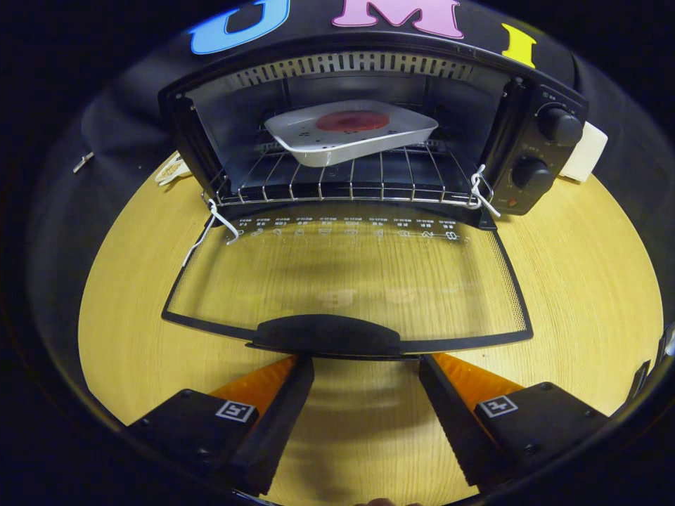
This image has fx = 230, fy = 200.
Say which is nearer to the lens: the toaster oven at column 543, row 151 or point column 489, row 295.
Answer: toaster oven at column 543, row 151
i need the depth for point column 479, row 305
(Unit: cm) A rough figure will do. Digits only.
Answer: 16
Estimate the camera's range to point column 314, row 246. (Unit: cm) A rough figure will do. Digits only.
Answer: 21
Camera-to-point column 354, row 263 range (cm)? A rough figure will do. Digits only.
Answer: 20
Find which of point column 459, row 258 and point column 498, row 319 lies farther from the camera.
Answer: point column 459, row 258
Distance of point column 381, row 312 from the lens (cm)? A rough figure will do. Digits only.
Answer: 17
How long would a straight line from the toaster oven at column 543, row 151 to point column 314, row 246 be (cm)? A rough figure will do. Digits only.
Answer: 22
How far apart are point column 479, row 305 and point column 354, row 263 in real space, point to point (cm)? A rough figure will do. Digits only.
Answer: 12
